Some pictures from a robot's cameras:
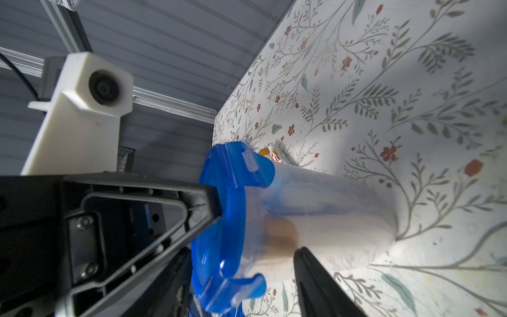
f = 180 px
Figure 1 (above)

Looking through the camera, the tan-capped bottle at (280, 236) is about 9 centimeters away.
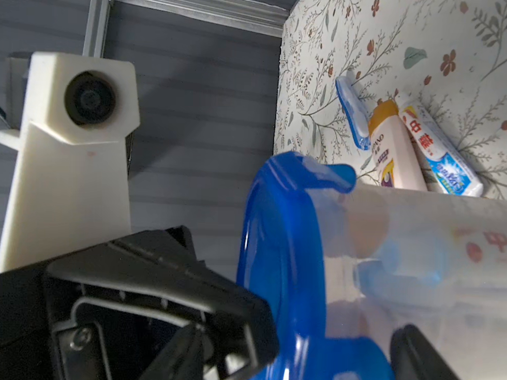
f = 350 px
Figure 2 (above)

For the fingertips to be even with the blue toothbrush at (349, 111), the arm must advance 28 centimeters.
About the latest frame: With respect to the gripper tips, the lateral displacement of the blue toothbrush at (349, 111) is 5 centimeters right.
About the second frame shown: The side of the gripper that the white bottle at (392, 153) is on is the right.
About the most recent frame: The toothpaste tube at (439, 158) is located 17 centimeters from the end effector's fingertips.
